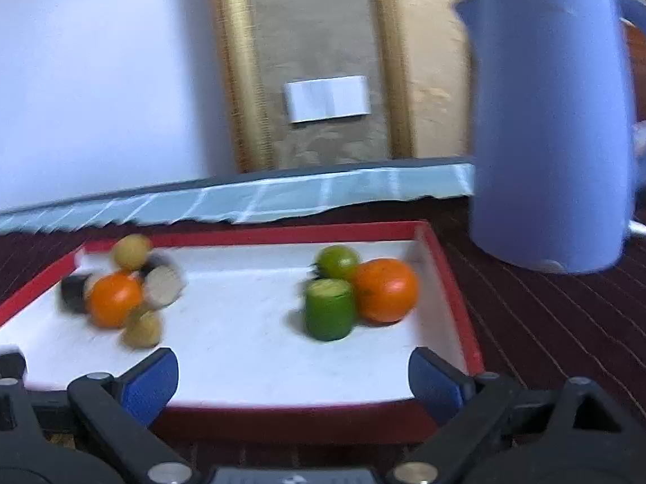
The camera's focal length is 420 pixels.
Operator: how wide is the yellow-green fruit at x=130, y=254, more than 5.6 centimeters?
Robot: no
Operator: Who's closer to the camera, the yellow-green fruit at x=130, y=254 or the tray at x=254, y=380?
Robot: The tray is nearer the lens.
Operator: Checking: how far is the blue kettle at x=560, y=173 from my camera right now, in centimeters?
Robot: Looks like 25.7 centimeters.
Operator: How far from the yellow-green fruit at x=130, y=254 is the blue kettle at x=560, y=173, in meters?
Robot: Best guess: 0.324 meters.
